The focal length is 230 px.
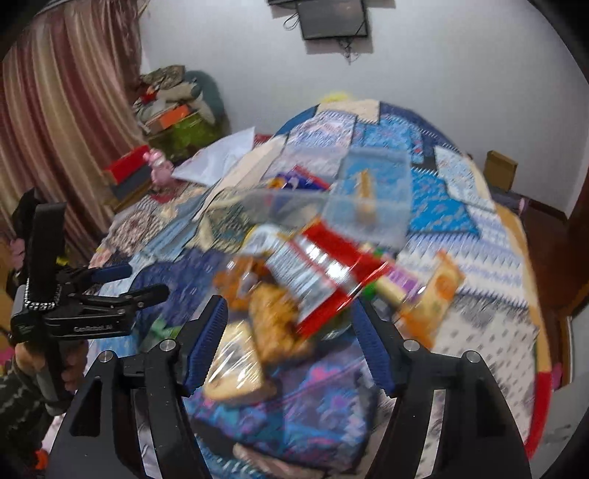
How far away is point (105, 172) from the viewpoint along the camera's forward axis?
2.879 ft

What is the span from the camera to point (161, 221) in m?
0.709

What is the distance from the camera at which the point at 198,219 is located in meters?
0.461

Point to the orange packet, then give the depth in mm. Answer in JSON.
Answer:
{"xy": [437, 290], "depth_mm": 192}

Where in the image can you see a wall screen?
(333, 16)

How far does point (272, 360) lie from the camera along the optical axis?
18.1 centimetres

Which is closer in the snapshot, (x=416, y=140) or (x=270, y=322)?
(x=270, y=322)

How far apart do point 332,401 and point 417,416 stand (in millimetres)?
156

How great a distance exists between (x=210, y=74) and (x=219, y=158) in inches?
41.81

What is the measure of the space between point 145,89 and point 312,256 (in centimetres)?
226.0

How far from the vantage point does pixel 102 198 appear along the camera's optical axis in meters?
1.308

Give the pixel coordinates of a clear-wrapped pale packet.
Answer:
(235, 364)

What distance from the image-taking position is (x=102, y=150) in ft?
3.999

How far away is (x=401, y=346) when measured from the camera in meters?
0.071

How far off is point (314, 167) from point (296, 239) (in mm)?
293

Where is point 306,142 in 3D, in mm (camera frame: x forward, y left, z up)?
(570, -50, 274)

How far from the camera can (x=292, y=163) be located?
51.0cm

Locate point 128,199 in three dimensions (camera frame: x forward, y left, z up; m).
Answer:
(0.974, 0.844, 0.239)

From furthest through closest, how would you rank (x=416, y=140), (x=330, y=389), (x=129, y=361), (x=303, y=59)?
(x=303, y=59) > (x=416, y=140) > (x=330, y=389) > (x=129, y=361)
